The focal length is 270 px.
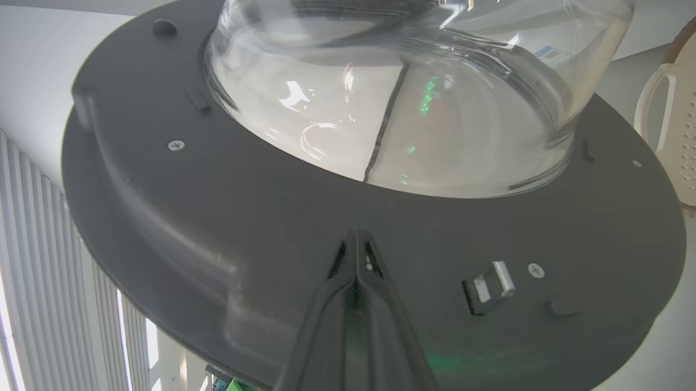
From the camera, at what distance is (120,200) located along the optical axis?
0.377ft

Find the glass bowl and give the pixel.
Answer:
[408, 97]

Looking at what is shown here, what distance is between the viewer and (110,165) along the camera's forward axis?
4.68 inches

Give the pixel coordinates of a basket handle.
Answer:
(650, 109)

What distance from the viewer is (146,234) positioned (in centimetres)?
11.0

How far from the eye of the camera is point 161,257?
108 millimetres

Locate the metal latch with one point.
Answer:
(491, 280)
